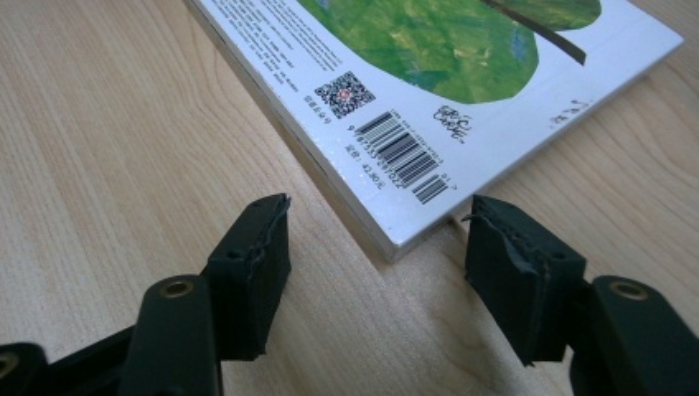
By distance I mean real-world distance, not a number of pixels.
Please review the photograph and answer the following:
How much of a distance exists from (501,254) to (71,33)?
0.585ft

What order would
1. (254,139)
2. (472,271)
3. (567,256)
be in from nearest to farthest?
(567,256) < (472,271) < (254,139)

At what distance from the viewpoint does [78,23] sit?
0.15 metres

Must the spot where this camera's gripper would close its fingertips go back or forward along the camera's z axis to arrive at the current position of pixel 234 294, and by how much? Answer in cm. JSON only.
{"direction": "back", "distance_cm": 4.6}

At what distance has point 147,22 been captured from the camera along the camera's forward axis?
0.15 m

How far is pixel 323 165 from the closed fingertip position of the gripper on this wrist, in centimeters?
2.4

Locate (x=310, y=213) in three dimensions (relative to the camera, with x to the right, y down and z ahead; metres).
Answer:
(-0.012, 0.005, 0.115)

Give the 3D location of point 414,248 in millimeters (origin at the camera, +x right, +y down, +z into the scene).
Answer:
(21, 16, 111)

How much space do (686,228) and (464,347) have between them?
8.4cm

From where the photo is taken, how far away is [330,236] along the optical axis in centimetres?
11.2

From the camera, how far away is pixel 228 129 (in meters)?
0.13

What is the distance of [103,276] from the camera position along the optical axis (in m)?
0.11

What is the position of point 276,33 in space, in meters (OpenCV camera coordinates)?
(-0.027, -0.061, 0.131)

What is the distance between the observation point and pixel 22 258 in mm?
109

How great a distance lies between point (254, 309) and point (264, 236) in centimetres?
1.5

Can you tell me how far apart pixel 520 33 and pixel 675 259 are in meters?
0.09

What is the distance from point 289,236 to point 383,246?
2.9 centimetres

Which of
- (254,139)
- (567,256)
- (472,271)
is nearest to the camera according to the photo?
(567,256)

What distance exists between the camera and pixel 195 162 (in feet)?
0.40

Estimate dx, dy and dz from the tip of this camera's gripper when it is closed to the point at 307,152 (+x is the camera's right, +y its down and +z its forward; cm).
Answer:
(-2.3, -2.2, 1.1)

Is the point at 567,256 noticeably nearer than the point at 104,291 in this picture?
Yes

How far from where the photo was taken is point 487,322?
103mm

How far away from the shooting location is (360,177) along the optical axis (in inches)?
4.27

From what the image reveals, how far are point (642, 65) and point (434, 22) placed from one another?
7.6 cm

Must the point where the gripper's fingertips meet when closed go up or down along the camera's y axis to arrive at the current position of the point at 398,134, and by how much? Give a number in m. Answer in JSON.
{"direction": "up", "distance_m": 0.026}

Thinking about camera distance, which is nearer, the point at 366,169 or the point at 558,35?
the point at 366,169

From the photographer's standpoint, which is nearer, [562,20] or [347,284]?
[347,284]
